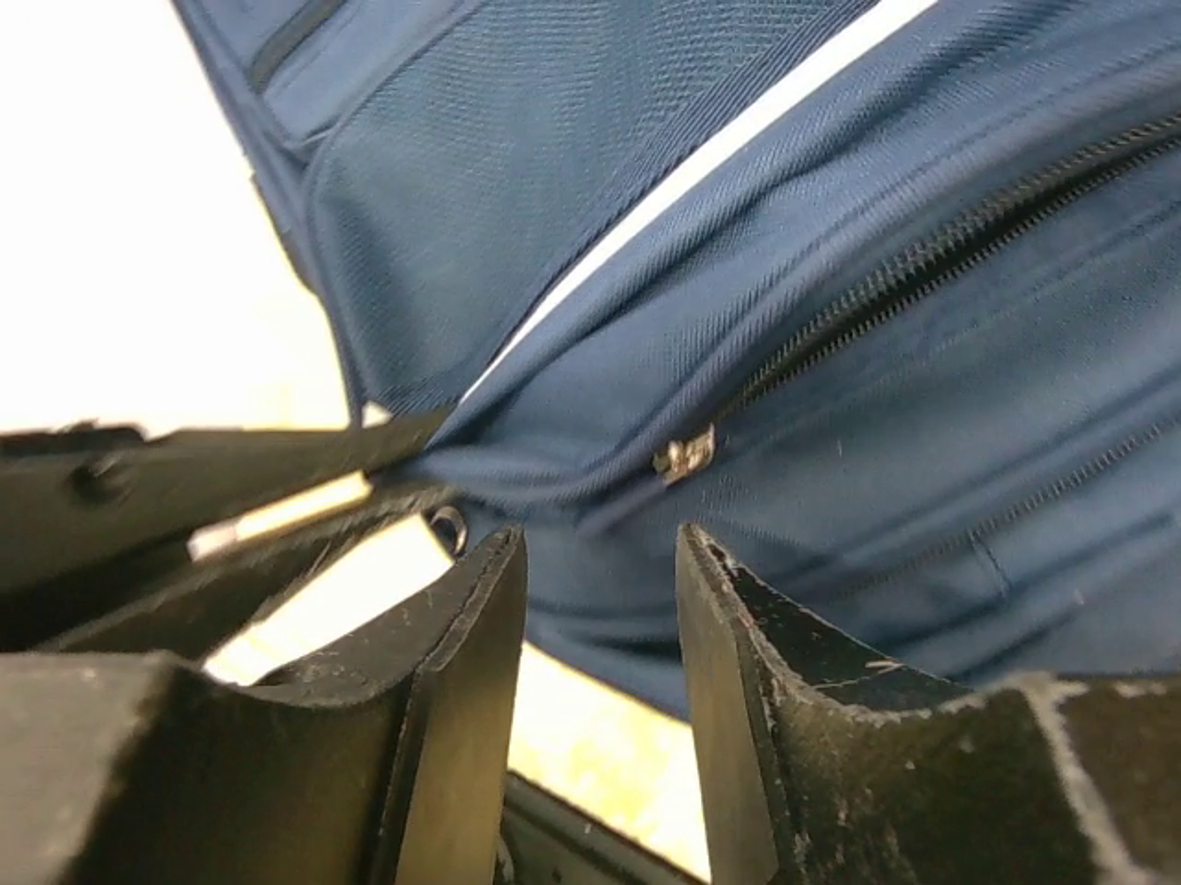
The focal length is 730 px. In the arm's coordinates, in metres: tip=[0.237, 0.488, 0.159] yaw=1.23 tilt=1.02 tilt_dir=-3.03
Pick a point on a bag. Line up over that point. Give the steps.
Bag: at (805, 277)
Spot straight below the gripper: (666, 530)
Error right in the picture ≈ 0.048 m
Error up in the picture ≈ 0.046 m
Picture right, in the arm's axes = (cos(yaw), sin(yaw)) = (cos(1.23), sin(1.23)) = (0.334, 0.942)
Picture up, in the arm's axes = (-sin(yaw), cos(yaw)) = (-0.942, 0.334)
Move = error right × picture right + error up × picture up = 0.048 × (0.334, 0.942) + 0.046 × (-0.942, 0.334) = (-0.027, 0.061) m
Goal = tip + move = (0.237, 0.488) + (-0.027, 0.061) = (0.210, 0.549) m
Distance to move = √((-0.027)² + 0.061²) = 0.067 m
Lined up to begin with (within 0.02 m)? 0.067 ≥ 0.02, so no
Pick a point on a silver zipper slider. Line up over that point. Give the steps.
Silver zipper slider: at (683, 460)
Spot straight below the gripper: (666, 530)
Error right in the picture ≈ 0.016 m
Error up in the picture ≈ 0.016 m
Picture right, in the arm's axes = (cos(yaw), sin(yaw)) = (cos(1.23), sin(1.23)) = (0.334, 0.942)
Picture up, in the arm's axes = (-sin(yaw), cos(yaw)) = (-0.942, 0.334)
Move = error right × picture right + error up × picture up = 0.016 × (0.334, 0.942) + 0.016 × (-0.942, 0.334) = (-0.010, 0.020) m
Goal = tip + move = (0.237, 0.488) + (-0.010, 0.020) = (0.227, 0.508) m
Distance to move = √((-0.010)² + 0.020²) = 0.022 m
Lined up to begin with (within 0.02 m)? 0.022 ≥ 0.02, so no
